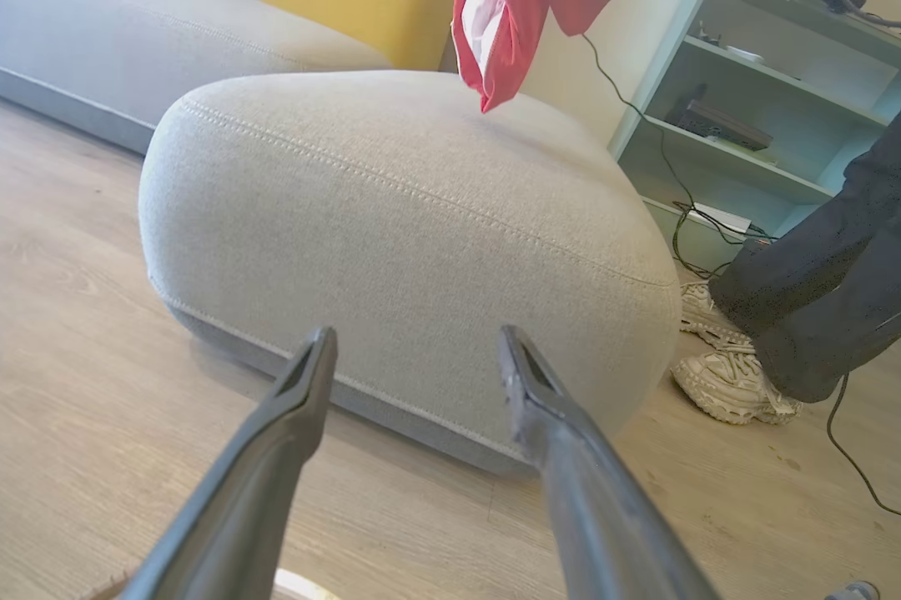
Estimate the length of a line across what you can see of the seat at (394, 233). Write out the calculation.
Real size ≈ 53.0 cm
Edges: (158, 129), (670, 356)
Size in the image = √((670 - 158)² + (356 - 129)²) = 560 px
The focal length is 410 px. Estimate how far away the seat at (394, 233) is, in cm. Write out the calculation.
Depth = focal length × real size / size in the image = 410 × 53.0 / 560 = 38.8 cm
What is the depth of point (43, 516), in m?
0.36
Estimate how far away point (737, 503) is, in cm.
61.8
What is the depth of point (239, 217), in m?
0.39
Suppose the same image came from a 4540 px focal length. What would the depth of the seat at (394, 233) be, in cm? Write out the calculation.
Depth = focal length × real size / size in the image = 4540 × 53.0 / 560 = 429.7 cm
